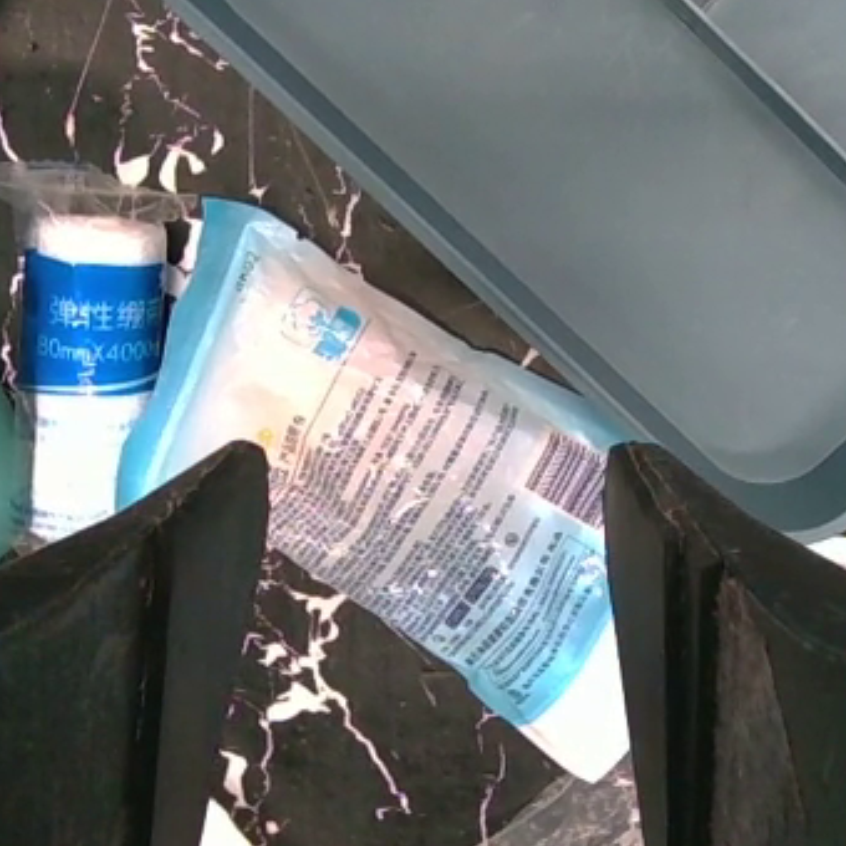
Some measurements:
Which way should the flat two-compartment tray located at (685, 118) slide to get farther from the centre of the photo, left or right?
Right
Copying the photo's arrangement of the blue-and-white packet located at (414, 466) and the rolled bandage located at (90, 344) onto a shelf, which side would the rolled bandage located at (90, 344) occupy, left or right?
Left
If I exchange the positions of the blue-and-white packet located at (414, 466) and the rolled bandage located at (90, 344), which way does the rolled bandage located at (90, 344) travel in this photo, right or left?
Right
